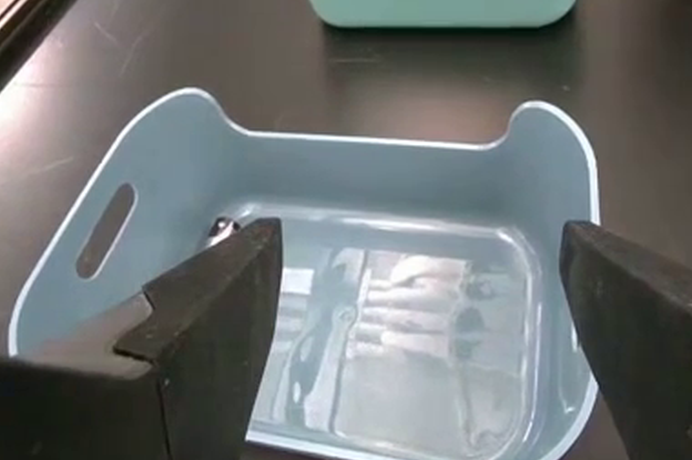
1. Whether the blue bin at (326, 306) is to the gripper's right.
no
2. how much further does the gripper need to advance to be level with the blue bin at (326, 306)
approximately 5.7 inches
